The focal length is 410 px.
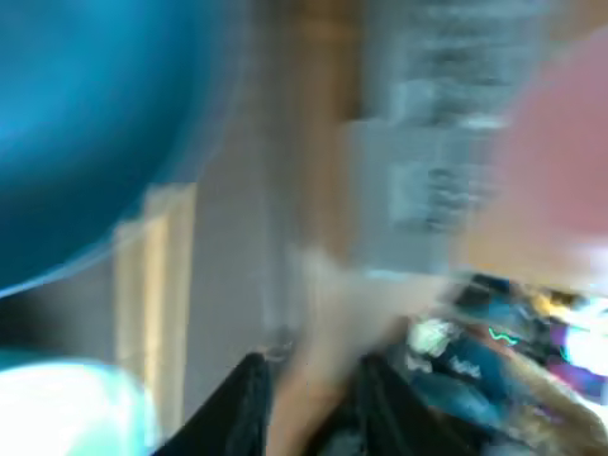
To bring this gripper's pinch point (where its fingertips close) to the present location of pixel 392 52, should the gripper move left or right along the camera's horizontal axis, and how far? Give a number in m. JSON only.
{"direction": "right", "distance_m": 0.073}

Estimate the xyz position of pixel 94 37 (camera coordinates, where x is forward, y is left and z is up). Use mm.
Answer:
(176, 90, 82)

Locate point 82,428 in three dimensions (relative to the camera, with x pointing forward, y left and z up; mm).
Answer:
(189, 102, -93)

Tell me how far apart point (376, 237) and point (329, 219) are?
0.225 feet

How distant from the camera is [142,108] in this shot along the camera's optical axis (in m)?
0.183

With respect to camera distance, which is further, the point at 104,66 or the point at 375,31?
the point at 375,31

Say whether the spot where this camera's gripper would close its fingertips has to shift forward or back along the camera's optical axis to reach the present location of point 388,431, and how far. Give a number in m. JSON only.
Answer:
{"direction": "back", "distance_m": 0.030}

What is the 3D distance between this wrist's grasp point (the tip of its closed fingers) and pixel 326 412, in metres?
0.384

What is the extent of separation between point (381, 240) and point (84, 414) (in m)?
0.296

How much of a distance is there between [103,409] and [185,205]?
110 millimetres

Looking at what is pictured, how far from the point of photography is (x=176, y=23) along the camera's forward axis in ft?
0.589

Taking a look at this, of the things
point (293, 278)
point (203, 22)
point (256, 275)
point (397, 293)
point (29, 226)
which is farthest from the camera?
point (397, 293)

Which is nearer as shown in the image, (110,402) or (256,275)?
(110,402)

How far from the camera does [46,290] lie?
0.184 meters

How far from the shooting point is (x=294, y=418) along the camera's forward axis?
38.8 centimetres

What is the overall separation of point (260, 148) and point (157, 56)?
104mm

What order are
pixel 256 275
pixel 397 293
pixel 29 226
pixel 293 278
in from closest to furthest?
pixel 29 226 < pixel 256 275 < pixel 293 278 < pixel 397 293

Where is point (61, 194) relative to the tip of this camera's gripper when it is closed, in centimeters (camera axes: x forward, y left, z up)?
(6.7, 9.6, 4.7)

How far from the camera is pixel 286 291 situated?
33.5 centimetres

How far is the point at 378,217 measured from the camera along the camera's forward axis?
0.405 meters

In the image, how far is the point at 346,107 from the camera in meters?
0.355

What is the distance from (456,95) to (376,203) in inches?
4.77

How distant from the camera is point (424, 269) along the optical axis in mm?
396

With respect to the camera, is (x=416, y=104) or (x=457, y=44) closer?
(x=457, y=44)

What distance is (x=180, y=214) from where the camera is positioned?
0.772ft

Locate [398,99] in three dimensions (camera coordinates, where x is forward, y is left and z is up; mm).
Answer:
(350, -81, 110)

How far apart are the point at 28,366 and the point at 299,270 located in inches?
8.77
